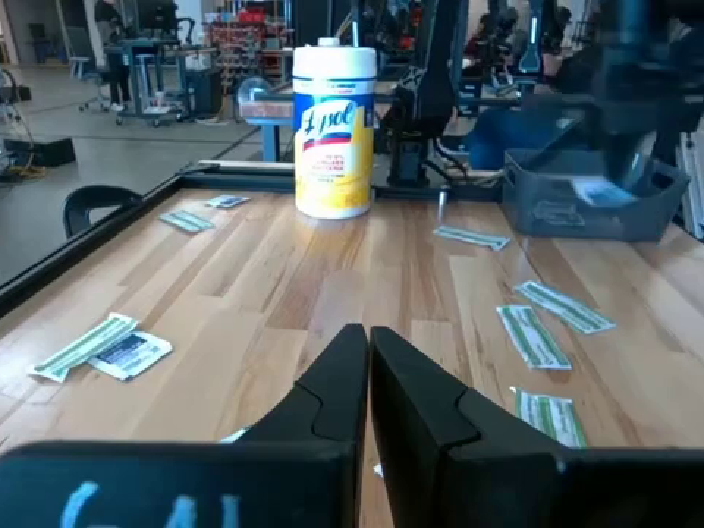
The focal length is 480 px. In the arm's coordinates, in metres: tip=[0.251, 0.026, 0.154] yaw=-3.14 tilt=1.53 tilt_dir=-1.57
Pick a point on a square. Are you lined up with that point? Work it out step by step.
Square: pixel (109, 349)
Going straight down, the gripper lands: below the picture
Gap right in the picture ~ -0.190 m
Gap up in the picture ~ 0.234 m
Picture right, in the arm's axes = (cos(yaw), sin(yaw)) = (cos(-3.14), sin(-3.14)) = (-1.000, -0.002)
Picture up, in the arm's axes = (-sin(yaw), cos(yaw)) = (0.002, -1.000)
Move = gap right * picture right + gap up * picture up = -0.190 * (-1.000, -0.002) + 0.234 * (0.002, -1.000) = (0.190, -0.234) m
New position = tip + move = (0.251, 0.026) + (0.190, -0.234) = (0.441, -0.208) m
Length of the move = sqrt(0.190**2 + (-0.234)**2) = 0.301 m
Lined up (within 0.02 m)? 0.301 >= 0.02, so no
